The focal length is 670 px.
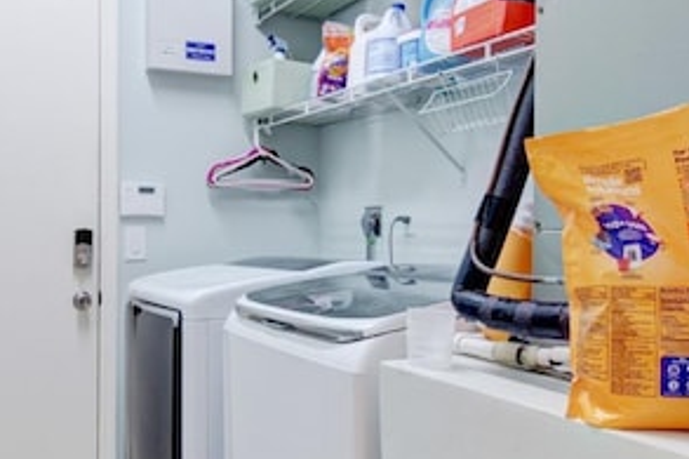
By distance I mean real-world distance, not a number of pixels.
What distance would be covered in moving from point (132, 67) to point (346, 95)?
0.97 metres

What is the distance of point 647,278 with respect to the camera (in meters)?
0.71

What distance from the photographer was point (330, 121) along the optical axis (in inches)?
116

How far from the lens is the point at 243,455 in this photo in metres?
1.52

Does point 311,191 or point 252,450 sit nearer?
point 252,450

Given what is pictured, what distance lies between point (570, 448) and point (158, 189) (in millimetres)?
2269

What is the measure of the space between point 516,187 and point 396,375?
1.27 ft

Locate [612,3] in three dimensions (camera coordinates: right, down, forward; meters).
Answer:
(0.36, -0.30, 0.99)

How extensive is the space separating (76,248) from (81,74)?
677 millimetres

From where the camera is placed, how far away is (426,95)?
92.7 inches

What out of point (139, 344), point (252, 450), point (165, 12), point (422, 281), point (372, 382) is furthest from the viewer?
point (165, 12)

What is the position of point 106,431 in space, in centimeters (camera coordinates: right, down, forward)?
(-95, 81, 252)

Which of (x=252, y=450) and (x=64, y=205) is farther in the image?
(x=64, y=205)

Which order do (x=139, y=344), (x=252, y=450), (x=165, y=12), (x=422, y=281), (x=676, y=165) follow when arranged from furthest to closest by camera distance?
(x=165, y=12) > (x=139, y=344) > (x=422, y=281) > (x=252, y=450) > (x=676, y=165)

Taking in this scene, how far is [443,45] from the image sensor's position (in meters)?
1.89

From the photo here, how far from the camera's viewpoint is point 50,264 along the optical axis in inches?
97.6

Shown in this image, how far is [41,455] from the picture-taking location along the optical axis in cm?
240

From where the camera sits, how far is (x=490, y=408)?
826 millimetres

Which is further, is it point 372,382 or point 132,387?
point 132,387

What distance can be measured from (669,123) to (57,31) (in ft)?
7.89

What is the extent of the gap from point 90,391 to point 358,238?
1238mm

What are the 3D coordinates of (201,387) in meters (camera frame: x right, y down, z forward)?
(-0.42, 0.46, 1.87)

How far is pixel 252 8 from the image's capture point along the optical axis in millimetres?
2953
